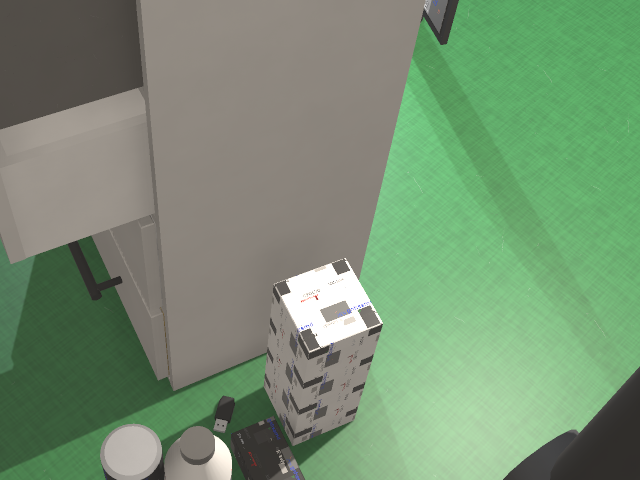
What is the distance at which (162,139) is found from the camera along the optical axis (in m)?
0.67

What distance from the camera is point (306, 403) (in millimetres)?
905

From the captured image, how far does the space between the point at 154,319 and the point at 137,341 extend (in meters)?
0.15

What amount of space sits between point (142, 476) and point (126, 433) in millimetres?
41

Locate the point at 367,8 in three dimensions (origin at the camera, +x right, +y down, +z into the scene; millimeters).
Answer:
(33, -161, 666)

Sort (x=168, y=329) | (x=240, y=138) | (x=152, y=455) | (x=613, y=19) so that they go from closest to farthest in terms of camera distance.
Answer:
(x=240, y=138), (x=152, y=455), (x=168, y=329), (x=613, y=19)

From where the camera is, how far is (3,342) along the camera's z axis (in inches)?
40.23

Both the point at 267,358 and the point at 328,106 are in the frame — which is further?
the point at 267,358

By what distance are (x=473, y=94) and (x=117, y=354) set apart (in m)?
0.59

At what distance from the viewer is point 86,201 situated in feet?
2.33

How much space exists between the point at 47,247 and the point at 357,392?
0.35 m

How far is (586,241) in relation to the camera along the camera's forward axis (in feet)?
3.83

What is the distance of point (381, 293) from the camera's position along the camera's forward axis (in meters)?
1.10

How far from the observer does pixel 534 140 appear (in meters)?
1.25

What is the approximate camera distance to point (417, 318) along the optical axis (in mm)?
1085

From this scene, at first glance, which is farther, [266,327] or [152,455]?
[266,327]

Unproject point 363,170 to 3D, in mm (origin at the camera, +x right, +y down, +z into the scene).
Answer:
(38, -61, 837)

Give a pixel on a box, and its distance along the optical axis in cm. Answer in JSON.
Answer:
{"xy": [319, 349], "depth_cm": 81.6}

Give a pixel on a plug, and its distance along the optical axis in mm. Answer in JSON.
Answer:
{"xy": [224, 413], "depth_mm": 990}
